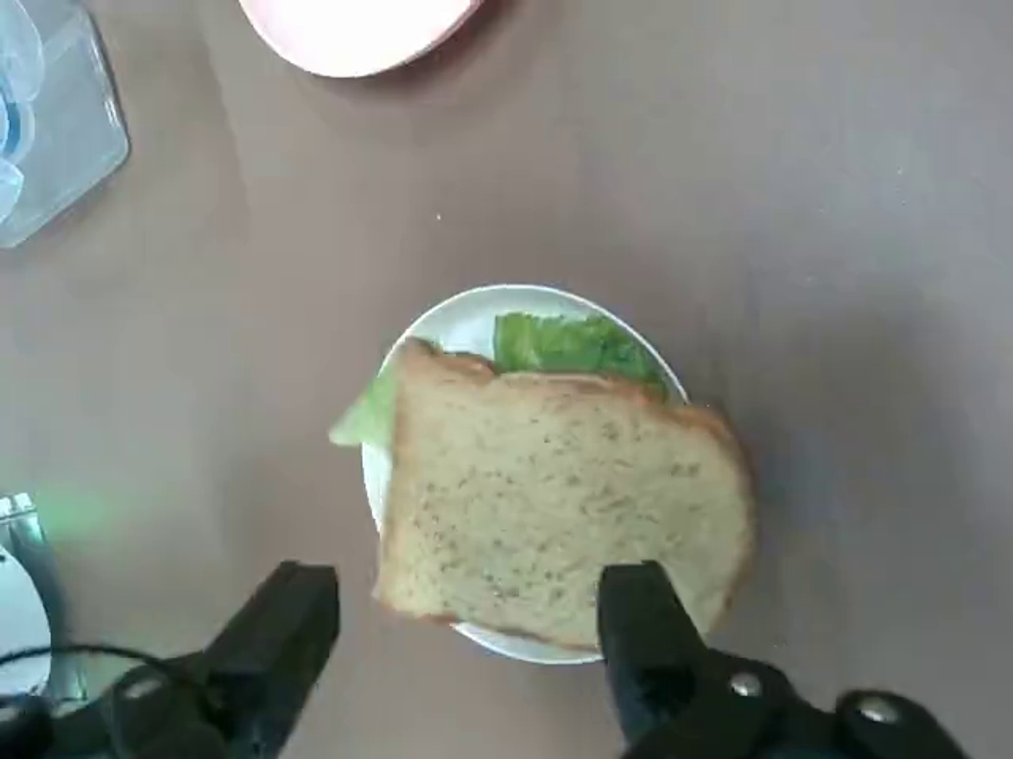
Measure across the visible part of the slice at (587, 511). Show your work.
Actual span ≈ 13.8 cm
Endpoints: (394, 474), (751, 544)
Span in pixels = √((751 - 394)² + (544 - 474)²) = 364 px
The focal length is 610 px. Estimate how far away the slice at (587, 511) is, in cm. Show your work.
Distance from the camera = focal length · actual span / span in pixels = 610 · 13.8 / 364 = 23.1 cm
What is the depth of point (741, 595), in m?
0.271
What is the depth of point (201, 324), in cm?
41.8
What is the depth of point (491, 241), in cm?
30.8
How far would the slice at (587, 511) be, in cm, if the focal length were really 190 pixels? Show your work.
Distance from the camera = focal length · actual span / span in pixels = 190 · 13.8 / 364 = 7.2 cm
